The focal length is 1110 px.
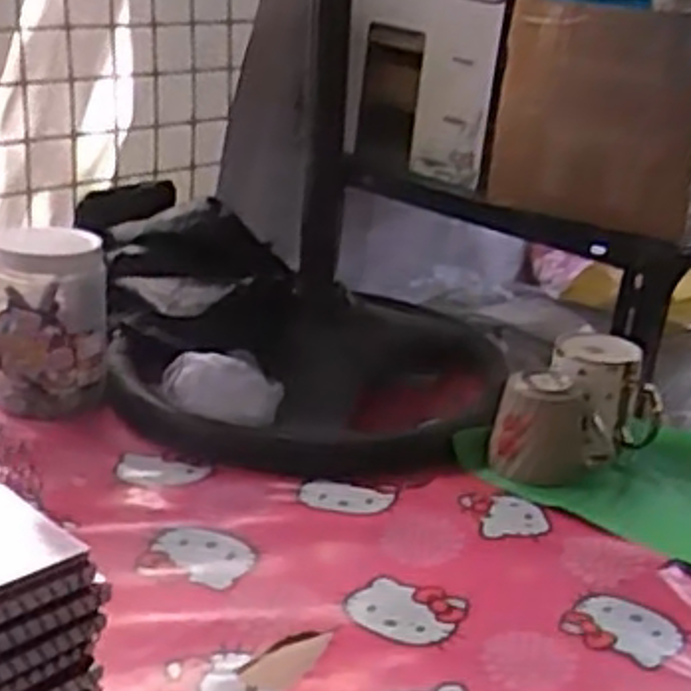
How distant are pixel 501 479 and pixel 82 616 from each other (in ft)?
1.884

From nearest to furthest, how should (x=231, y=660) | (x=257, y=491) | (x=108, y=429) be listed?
(x=231, y=660)
(x=257, y=491)
(x=108, y=429)

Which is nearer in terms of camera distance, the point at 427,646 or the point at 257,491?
the point at 427,646

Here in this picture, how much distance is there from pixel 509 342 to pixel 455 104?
279 mm

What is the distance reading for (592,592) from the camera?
2.605ft

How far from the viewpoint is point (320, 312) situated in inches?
43.03

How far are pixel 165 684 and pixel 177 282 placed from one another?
474 mm

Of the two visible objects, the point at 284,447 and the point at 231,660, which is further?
the point at 284,447

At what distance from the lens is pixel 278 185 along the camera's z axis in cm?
139.6

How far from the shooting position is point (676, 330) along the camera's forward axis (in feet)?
4.343

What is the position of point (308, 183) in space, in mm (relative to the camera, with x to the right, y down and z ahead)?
(-44, -194, 1349)

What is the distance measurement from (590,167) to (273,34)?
0.434 metres

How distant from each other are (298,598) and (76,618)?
366 mm

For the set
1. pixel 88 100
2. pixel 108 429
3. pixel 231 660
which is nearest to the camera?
pixel 231 660

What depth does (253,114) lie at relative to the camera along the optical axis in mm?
1353

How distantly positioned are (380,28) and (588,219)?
34.8 cm

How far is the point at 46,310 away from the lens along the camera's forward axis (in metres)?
0.981

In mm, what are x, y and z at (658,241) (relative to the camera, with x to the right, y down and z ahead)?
(307, -102, 1089)

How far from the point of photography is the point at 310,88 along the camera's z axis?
4.437 ft

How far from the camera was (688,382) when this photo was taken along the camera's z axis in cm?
126.3

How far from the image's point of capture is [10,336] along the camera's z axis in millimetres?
983

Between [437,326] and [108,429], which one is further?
[437,326]

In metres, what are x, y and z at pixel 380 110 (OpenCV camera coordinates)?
(0.041, -0.274, 1.312)
